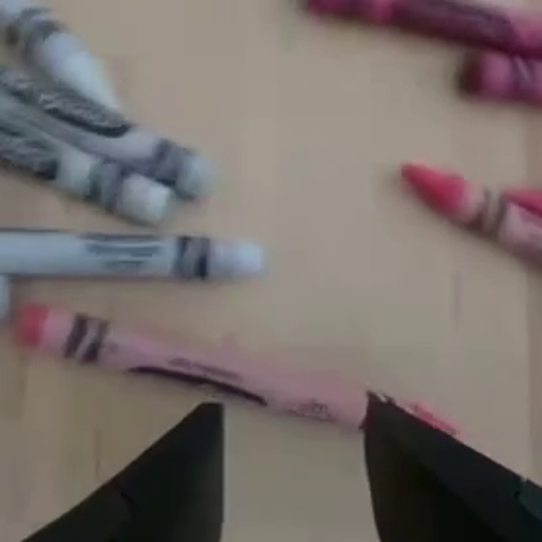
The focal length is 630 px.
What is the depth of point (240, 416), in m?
0.128
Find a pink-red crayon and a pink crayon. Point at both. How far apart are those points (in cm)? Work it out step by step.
Pink-red crayon: pixel (500, 77), depth ≈ 13.6 cm
Pink crayon: pixel (61, 332), depth ≈ 12.1 cm
Offset across the image ≈ 10.5 cm
Depth offset = 13.6 - 12.1 = 1.5 cm
Straight-line distance = √(offset across the image² + depth offset²) = √(10.5² + 1.5²) = 10.6 cm
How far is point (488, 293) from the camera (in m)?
0.139
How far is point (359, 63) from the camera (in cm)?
13.7
